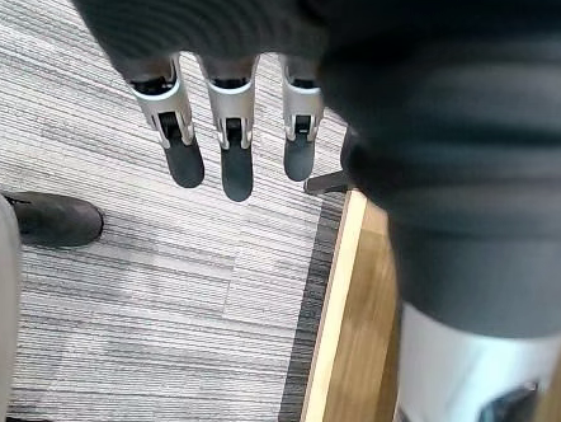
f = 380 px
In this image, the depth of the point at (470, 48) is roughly 5 cm.
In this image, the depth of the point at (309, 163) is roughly 19 cm.
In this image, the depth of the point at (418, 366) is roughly 8 cm.
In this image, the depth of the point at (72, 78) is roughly 50 cm.
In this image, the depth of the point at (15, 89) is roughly 47 cm.
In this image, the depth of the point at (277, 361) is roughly 63 cm.
